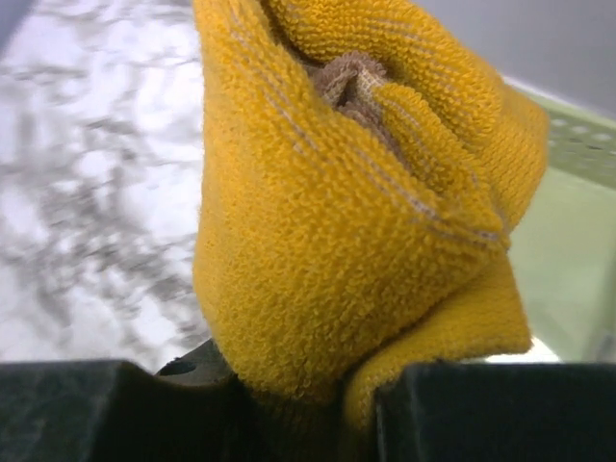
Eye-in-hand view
Kindly provide the distance between point [4, 89] and point [564, 237]. (Unit: centimetres) Reply in plain English.
Point [564, 237] lies at a distance from point [4, 89] of about 70.4 centimeters.
Is point [4, 89] set back farther from the camera than point [368, 41]? Reply YES or NO.
YES
Depth reading at point [56, 24]? (Unit: centimetres) Reply in plain English.
The camera depth at point [56, 24] is 58.9 centimeters.
Which one is more in the foreground, point [564, 237] or point [299, 427]? Reply in plain English.
For point [564, 237] versus point [299, 427], closer to the camera is point [299, 427].
depth from camera for point [600, 324]
(Unit: centimetres) Reply in plain English.
Looking through the camera, point [600, 324] is about 29.9 centimeters away.
